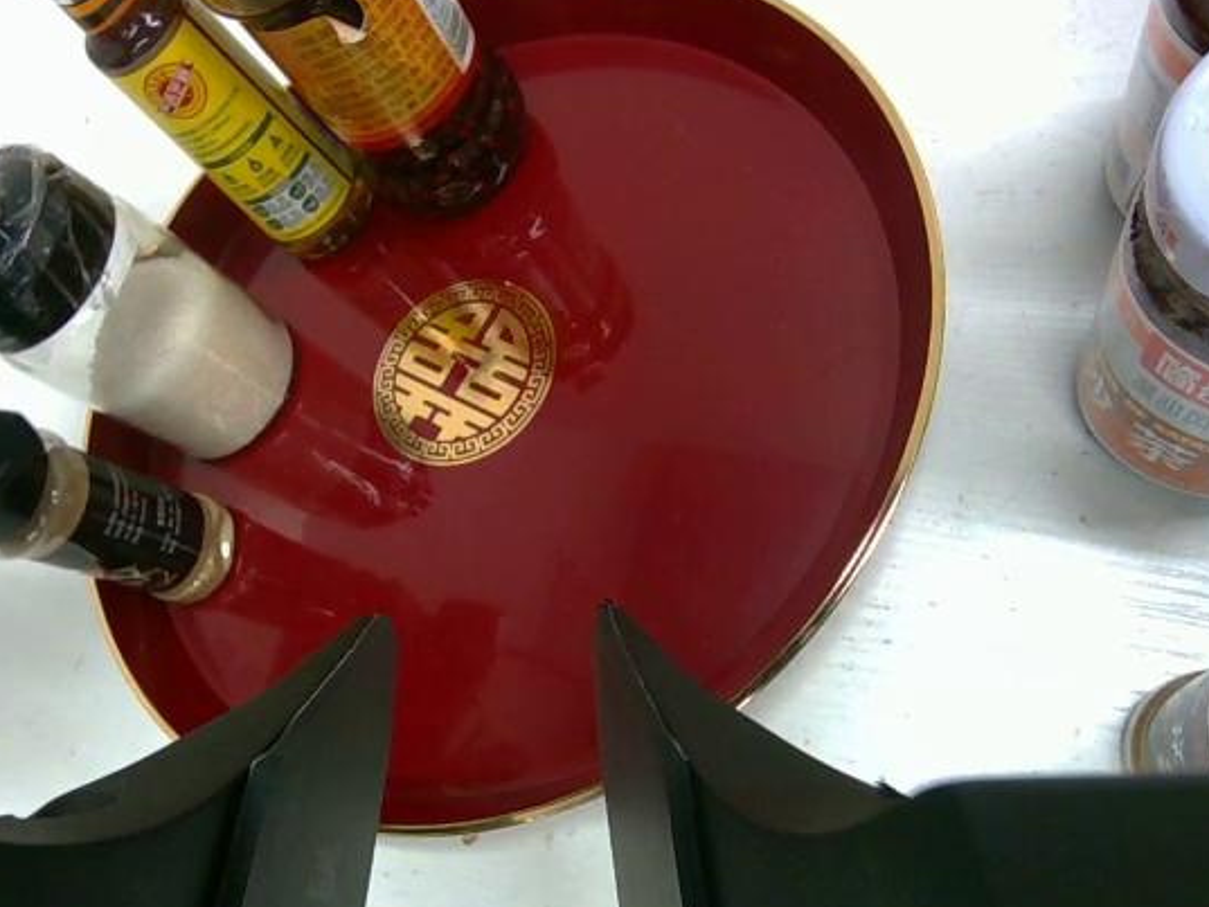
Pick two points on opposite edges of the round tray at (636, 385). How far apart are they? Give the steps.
Actual size ≈ 28.8 cm
Opposite edges: (138, 689), (899, 124)
Size in the image = √((899 - 138)² + (689 - 124)²) = 948 px
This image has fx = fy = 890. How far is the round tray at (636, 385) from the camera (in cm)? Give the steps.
Distance = focal length × actual size / size in the image = 890 × 28.8 / 948 = 27.0 cm
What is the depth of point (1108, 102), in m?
0.25
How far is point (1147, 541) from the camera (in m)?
0.21
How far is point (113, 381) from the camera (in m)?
0.28
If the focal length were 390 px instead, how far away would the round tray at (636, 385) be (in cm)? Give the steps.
Distance = focal length × actual size / size in the image = 390 × 28.8 / 948 = 11.8 cm
